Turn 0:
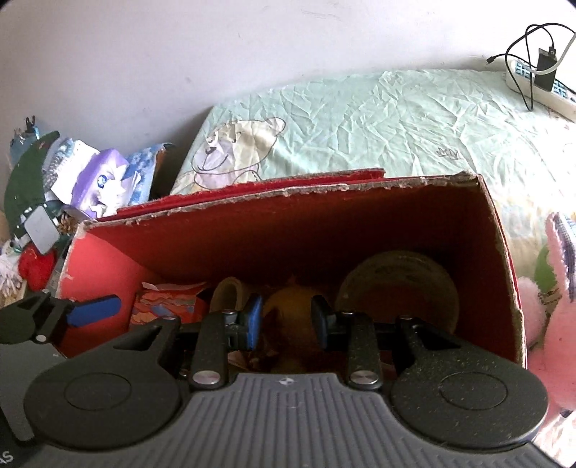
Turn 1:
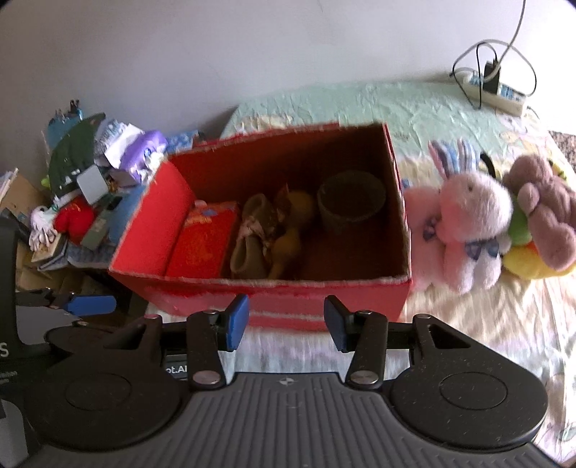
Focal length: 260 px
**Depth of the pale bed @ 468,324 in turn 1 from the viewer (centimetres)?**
It's about 24.2 centimeters away.

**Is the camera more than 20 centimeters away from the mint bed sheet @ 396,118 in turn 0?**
Yes.

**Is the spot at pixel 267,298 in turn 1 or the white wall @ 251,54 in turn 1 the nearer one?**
The spot at pixel 267,298 in turn 1, by the look of it.

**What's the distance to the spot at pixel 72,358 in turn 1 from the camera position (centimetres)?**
It's roughly 5.0 centimeters from the lens.

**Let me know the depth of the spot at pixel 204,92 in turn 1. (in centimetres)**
It's roughly 66.1 centimeters from the lens.

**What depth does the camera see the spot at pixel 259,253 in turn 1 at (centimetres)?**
The spot at pixel 259,253 in turn 1 sits about 33.5 centimeters away.

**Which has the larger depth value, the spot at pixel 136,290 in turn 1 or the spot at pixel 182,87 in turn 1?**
That would be the spot at pixel 182,87 in turn 1.

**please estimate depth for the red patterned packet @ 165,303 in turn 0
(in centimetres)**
The depth is 22.4 centimeters.

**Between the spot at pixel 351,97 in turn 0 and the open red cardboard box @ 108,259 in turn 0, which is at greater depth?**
The spot at pixel 351,97 in turn 0 is the more distant one.

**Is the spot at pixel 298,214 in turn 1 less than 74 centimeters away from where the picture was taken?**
Yes.

